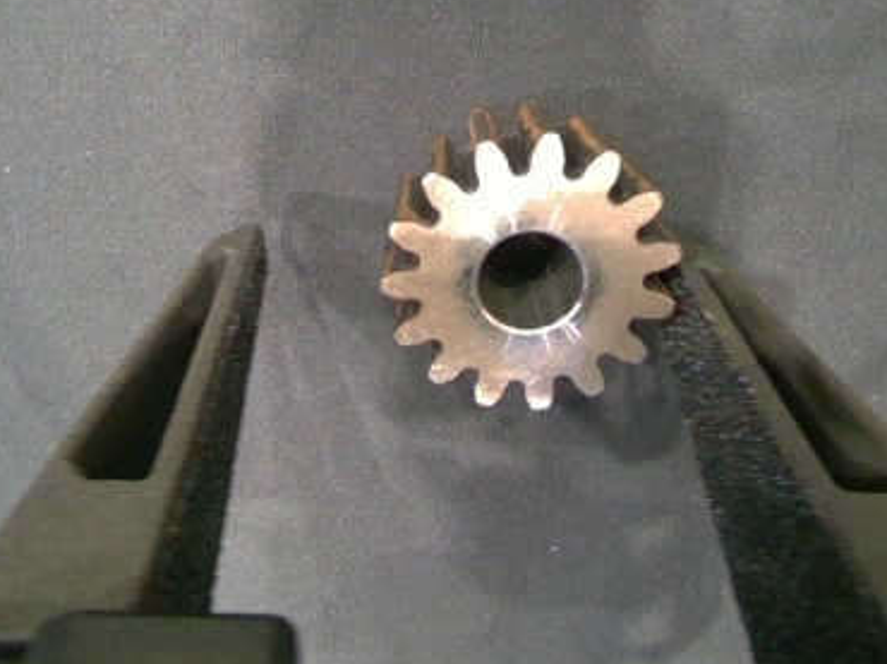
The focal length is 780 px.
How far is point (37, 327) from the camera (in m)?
0.15
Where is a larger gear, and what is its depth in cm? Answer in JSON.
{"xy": [533, 286], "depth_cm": 12.1}
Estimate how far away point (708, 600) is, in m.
0.16
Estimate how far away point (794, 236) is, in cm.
13.3
